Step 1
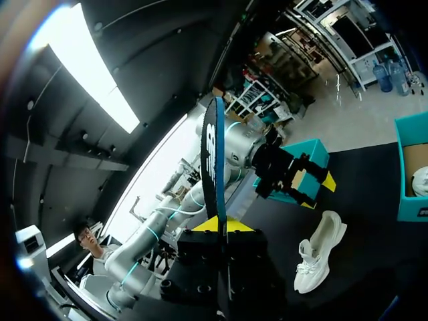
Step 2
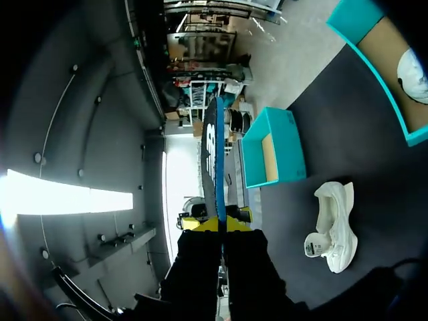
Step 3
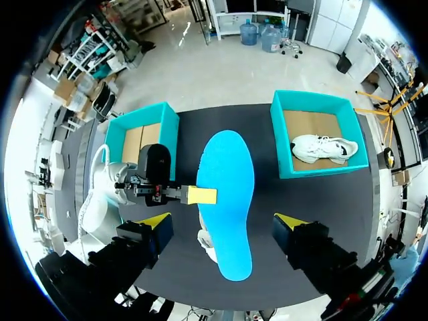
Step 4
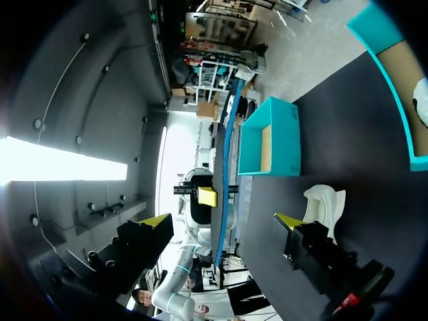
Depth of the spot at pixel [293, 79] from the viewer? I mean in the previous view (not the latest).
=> about 143 centimeters
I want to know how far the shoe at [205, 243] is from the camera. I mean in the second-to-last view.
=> about 36 centimeters
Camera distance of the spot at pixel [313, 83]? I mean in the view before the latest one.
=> about 138 centimeters
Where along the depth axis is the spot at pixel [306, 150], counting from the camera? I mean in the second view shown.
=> about 47 centimeters
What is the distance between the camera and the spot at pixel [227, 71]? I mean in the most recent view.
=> about 289 centimeters
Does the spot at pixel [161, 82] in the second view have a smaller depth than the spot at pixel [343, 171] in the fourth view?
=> no
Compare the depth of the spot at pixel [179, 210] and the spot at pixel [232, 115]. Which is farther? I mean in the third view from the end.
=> the spot at pixel [179, 210]
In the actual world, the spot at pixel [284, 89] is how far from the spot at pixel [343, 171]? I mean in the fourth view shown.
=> about 205 centimeters
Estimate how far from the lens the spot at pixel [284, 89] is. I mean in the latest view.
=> about 183 centimeters
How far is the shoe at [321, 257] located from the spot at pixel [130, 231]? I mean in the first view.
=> about 574 centimeters
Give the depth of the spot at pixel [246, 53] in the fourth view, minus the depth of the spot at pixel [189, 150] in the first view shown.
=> -236 centimeters
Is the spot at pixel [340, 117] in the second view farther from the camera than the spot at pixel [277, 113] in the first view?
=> no
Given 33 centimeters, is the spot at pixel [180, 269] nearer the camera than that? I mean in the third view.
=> no
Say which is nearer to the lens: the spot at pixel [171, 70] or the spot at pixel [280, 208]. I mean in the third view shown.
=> the spot at pixel [280, 208]
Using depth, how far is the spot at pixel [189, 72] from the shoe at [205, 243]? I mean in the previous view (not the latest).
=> about 208 centimeters
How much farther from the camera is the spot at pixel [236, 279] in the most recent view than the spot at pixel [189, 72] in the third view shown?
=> 120 centimeters
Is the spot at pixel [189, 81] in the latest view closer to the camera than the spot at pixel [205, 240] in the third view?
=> no
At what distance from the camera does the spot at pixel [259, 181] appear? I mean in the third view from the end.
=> about 82 centimeters
